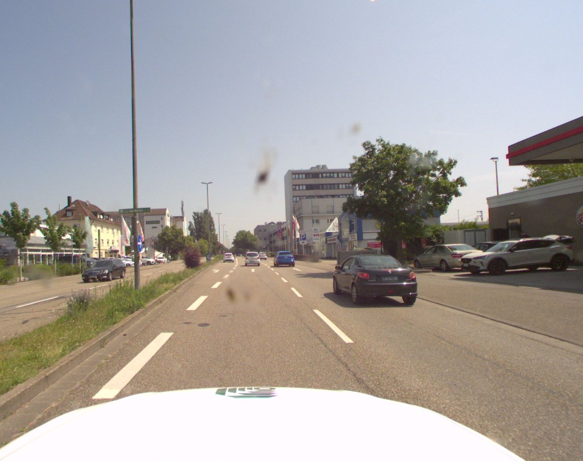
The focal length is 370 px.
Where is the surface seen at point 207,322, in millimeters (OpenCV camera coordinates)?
(-1958, 2070, 8081)

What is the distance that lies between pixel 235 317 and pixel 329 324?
7.49 ft

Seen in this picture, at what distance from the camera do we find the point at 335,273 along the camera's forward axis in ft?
85.8

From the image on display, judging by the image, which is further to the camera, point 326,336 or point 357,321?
point 357,321

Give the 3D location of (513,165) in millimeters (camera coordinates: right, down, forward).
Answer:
(9708, -2825, 18194)

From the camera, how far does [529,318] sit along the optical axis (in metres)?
8.36

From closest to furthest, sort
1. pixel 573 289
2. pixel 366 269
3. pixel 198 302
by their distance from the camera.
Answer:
pixel 366 269 → pixel 198 302 → pixel 573 289

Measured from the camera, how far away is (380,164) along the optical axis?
73.4 ft

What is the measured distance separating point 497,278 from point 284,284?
9.05 m

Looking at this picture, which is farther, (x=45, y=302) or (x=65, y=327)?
(x=45, y=302)

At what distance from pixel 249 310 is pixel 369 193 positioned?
14.1 metres

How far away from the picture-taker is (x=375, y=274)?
30.9ft

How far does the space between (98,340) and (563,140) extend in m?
17.4

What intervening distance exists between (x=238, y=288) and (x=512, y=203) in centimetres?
1958

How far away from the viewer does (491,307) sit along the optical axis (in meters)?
9.87

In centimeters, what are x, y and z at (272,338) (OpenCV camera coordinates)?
(-40, 196, 667)

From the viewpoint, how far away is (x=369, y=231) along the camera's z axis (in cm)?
5301

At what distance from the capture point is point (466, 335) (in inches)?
281

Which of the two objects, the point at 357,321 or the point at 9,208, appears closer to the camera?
the point at 357,321

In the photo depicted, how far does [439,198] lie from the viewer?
23720mm

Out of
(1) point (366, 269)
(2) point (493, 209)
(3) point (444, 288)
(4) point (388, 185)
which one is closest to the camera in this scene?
(1) point (366, 269)

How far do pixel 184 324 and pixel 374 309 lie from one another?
5023 millimetres

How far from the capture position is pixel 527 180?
42515 mm
